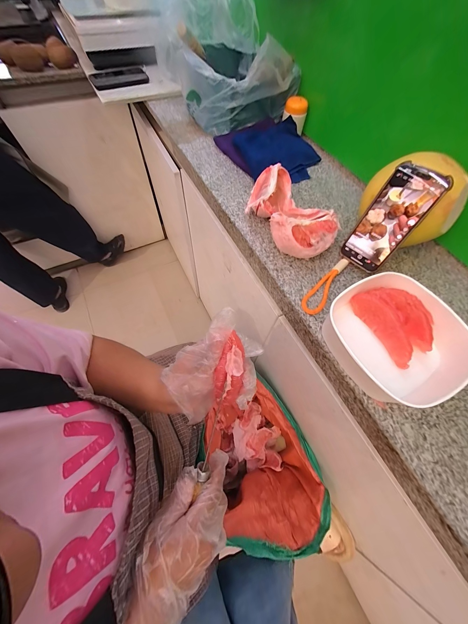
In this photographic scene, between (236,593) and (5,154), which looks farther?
(5,154)

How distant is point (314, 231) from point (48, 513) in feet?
1.453

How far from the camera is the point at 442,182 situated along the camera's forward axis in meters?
0.285

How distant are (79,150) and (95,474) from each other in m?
1.047

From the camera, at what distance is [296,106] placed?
505mm

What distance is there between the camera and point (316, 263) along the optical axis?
15.51 inches

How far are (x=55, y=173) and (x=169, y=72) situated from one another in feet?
1.833

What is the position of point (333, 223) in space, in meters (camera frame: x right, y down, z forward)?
(0.167, -0.148, 0.367)

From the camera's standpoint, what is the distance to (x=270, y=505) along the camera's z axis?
1.598 feet

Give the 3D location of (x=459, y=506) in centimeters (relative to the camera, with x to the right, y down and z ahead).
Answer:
(25.1, 21.6, 24.4)

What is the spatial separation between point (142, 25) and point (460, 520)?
1.104 meters

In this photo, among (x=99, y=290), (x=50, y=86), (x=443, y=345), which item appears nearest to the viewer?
(x=443, y=345)

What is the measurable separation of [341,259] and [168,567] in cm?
46.1

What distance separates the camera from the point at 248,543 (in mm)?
398

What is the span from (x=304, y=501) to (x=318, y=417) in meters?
0.244

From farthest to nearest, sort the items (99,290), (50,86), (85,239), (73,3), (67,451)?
(99,290), (85,239), (50,86), (73,3), (67,451)

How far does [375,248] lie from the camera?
35.5cm

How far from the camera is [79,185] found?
896 mm

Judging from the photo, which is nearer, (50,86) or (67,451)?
(67,451)

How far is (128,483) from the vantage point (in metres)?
0.244

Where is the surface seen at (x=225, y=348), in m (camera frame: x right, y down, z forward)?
(-0.010, 0.042, 0.251)

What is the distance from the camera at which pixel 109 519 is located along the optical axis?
0.711 feet

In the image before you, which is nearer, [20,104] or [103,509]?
[103,509]
